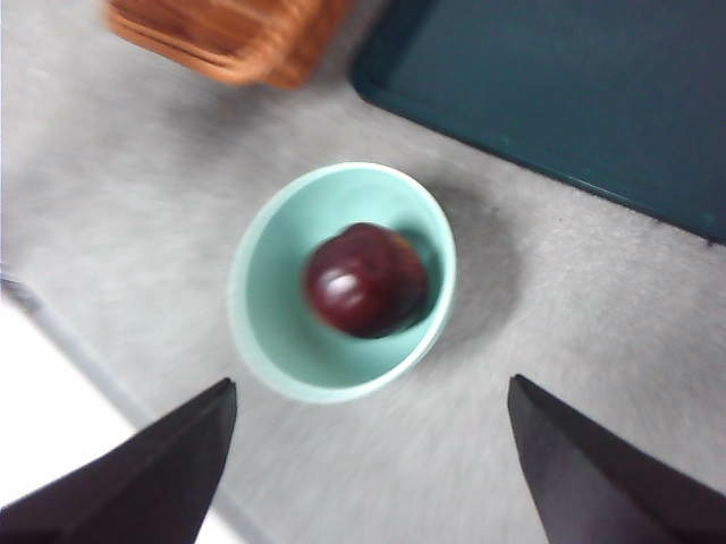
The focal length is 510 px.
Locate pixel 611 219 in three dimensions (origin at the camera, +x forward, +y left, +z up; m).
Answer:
(0.263, -0.123, 0.026)

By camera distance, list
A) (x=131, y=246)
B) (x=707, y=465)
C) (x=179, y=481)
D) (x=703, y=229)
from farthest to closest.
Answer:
1. (x=131, y=246)
2. (x=703, y=229)
3. (x=707, y=465)
4. (x=179, y=481)

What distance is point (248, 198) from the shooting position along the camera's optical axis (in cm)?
36.0

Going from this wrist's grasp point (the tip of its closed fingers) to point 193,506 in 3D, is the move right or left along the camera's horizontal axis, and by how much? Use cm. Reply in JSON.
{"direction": "left", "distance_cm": 3.5}

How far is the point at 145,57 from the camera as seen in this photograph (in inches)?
17.75

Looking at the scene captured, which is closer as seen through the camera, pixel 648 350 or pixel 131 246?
pixel 648 350

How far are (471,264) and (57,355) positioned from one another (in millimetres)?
326

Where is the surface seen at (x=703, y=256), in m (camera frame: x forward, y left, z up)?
(0.243, -0.157, 0.007)

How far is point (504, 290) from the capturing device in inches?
10.80

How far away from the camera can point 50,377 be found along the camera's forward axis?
0.391 m

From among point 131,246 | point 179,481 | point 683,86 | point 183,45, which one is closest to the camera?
point 179,481

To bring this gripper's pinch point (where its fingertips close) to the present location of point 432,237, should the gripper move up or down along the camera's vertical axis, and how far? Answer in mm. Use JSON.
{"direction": "up", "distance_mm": 47}

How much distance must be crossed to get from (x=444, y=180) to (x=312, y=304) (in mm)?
115

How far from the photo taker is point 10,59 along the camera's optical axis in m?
0.541

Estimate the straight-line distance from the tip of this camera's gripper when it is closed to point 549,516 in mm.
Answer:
45

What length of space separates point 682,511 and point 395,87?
1.008 feet

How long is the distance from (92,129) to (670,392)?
18.66 inches

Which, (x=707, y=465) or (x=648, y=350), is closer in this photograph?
(x=707, y=465)

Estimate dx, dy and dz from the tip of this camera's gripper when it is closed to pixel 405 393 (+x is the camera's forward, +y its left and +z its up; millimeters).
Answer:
(157, -17, -38)

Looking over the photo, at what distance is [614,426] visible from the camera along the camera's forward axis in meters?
0.237

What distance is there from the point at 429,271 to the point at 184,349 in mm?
181

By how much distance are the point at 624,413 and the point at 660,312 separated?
5.1cm

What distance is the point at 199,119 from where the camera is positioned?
0.403 meters

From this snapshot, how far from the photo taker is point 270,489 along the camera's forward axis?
0.967 feet

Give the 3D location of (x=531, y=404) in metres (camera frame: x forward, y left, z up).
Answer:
(0.105, -0.033, -0.027)

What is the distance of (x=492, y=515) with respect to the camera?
0.247 meters

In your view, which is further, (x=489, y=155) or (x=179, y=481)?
(x=489, y=155)
